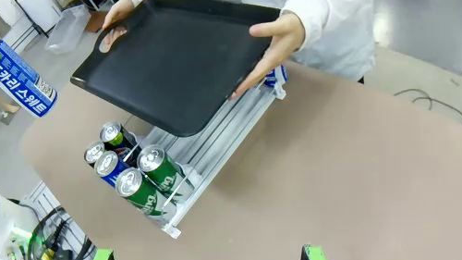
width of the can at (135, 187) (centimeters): 4.6
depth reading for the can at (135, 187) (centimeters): 52.7
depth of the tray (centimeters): 60.7
